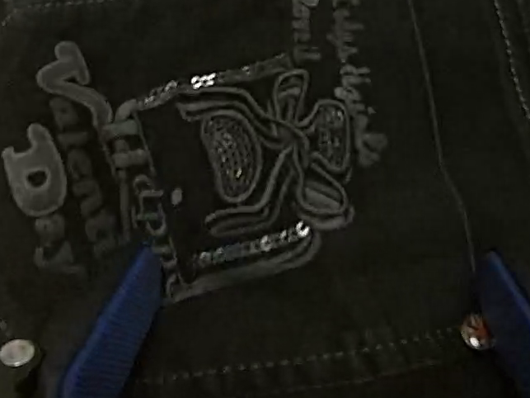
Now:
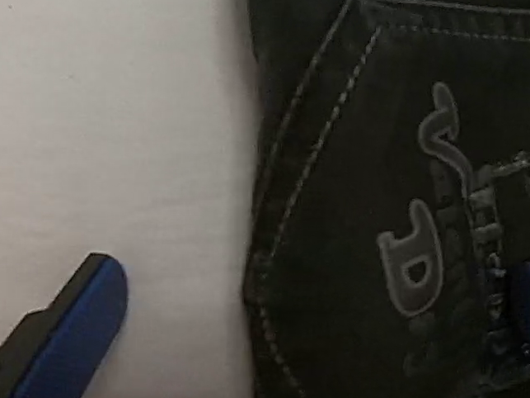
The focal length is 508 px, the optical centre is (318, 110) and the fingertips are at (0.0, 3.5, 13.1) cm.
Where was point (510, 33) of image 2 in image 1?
out of view
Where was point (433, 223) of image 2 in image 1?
[52, 143]
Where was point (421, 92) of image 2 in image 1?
[50, 51]
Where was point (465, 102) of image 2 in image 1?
[99, 52]
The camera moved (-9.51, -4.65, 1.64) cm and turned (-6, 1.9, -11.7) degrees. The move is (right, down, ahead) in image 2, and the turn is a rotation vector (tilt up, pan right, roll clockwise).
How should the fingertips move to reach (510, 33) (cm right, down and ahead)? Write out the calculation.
In image 1: out of view, so can't triangulate
Depth ~ 12.9 cm
Right of the camera ~ 5.2 cm
Down from the camera ~ -2.1 cm
Offset = (right, down, depth) - fingertips = (5.2, -2.1, 12.9) - (0.0, 3.5, 13.1) = (5.2, -5.6, -0.2) cm
Between the fingers? no
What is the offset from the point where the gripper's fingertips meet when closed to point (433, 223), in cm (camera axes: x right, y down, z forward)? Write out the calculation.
In image 1: (52, 143)
Lens distortion: too large to triangulate
Depth ~ 11.1 cm
Right of the camera ~ 2.6 cm
Down from the camera ~ 2.6 cm
Offset = (right, down, depth) - fingertips = (2.6, 2.6, 11.1) - (0.0, 3.5, 13.1) = (2.6, -0.9, -2.0) cm
Between the fingers? maybe
